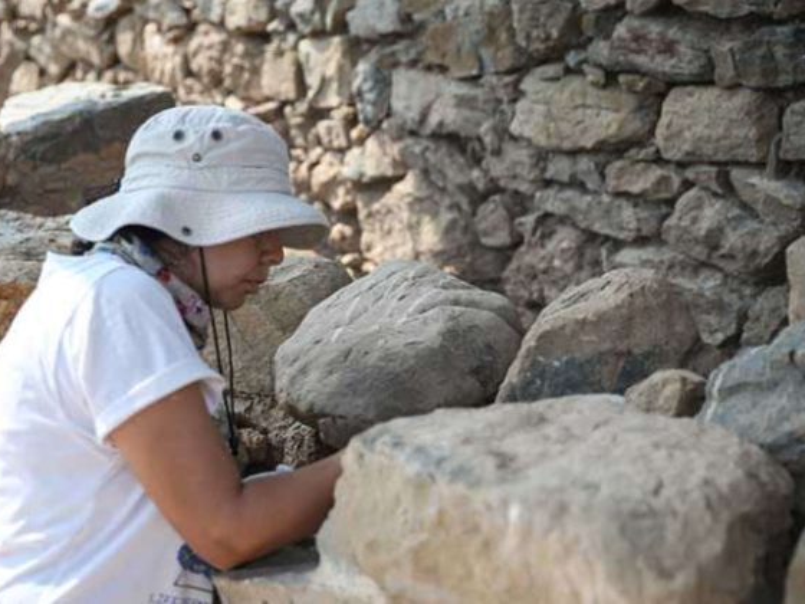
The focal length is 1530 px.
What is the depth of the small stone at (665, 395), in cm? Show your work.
Edge pixels: (626, 390), (702, 404)
Actual size ≈ 9.3 cm
Size in pixels = √((702 - 626)² + (404 - 390)²) = 77 px
Depth = focal length × actual size / size in pixels = 1530 × 9.3 / 77 = 184.8 cm
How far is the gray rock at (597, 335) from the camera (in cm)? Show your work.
Edge pixels: (495, 398), (690, 307)
Actual size ≈ 29.8 cm
Size in pixels = √((690 - 495)² + (398 - 307)²) = 215 px
Depth = focal length × actual size / size in pixels = 1530 × 29.8 / 215 = 212.1 cm
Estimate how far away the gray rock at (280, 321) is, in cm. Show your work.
Edge pixels: (331, 259), (237, 391)
Actual size ≈ 30.5 cm
Size in pixels = √((331 - 237)² + (391 - 259)²) = 162 px
Depth = focal length × actual size / size in pixels = 1530 × 30.5 / 162 = 288.1 cm
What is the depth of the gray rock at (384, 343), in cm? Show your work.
Edge pixels: (274, 386), (520, 312)
Actual size ≈ 38.5 cm
Size in pixels = √((520 - 274)² + (386 - 312)²) = 257 px
Depth = focal length × actual size / size in pixels = 1530 × 38.5 / 257 = 229.2 cm
